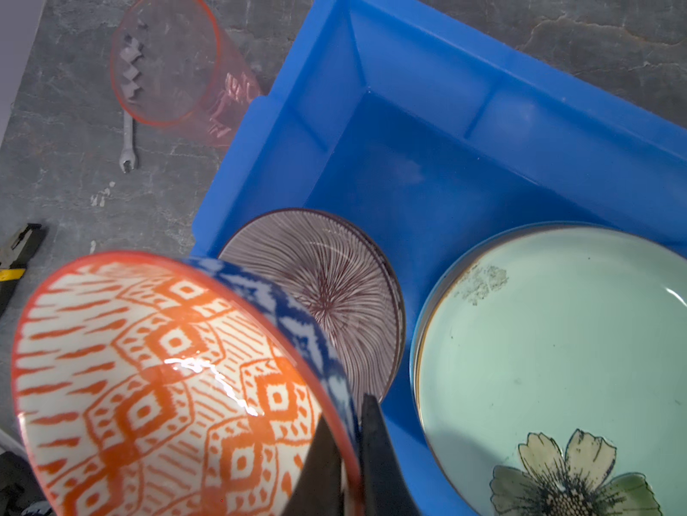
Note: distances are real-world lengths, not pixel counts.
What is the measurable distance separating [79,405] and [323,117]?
0.195 m

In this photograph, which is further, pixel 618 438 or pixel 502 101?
pixel 618 438

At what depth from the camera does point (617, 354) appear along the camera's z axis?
0.188 m

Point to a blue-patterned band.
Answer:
(302, 330)

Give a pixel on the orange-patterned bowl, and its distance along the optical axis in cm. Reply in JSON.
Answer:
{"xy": [155, 379], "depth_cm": 12.3}

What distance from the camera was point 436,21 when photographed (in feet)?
0.470

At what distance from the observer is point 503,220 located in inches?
8.82

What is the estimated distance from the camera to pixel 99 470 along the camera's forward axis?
11.3 centimetres

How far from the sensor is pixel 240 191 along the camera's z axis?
0.172m

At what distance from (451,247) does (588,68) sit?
0.537ft

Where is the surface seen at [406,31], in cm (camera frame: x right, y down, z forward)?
(3.4, -11.5, 15.2)

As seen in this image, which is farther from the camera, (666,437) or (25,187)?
(25,187)

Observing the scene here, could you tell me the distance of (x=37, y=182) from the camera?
33.2 centimetres

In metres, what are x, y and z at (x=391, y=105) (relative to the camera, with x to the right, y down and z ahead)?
(0.041, -0.120, 0.239)

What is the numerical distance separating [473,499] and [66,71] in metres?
0.537

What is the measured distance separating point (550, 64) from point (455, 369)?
9.11 inches

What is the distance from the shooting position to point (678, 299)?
172 mm

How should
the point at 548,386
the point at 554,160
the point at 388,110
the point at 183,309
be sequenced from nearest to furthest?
the point at 183,309, the point at 554,160, the point at 548,386, the point at 388,110

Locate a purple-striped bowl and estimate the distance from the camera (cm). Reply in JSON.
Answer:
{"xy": [333, 286], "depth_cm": 19.2}

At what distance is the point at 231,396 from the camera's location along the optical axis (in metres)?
0.132
